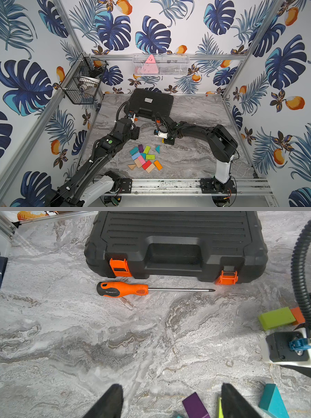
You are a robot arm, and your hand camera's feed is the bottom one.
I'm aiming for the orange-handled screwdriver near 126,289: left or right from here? left
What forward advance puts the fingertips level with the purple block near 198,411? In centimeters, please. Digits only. 8.4
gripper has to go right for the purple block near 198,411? yes
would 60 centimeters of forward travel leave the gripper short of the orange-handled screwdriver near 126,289 no
